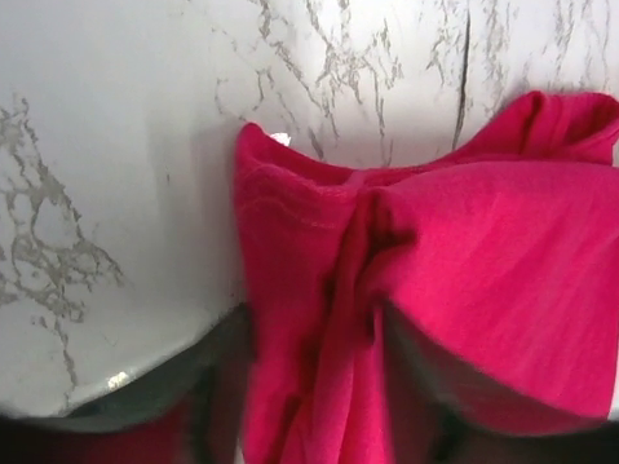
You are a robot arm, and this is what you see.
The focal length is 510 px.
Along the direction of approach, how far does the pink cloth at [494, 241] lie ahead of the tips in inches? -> 1.3 in.
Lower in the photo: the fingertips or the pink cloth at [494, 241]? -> The fingertips.
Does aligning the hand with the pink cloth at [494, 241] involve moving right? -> Yes.
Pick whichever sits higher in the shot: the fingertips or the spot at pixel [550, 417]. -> The fingertips.
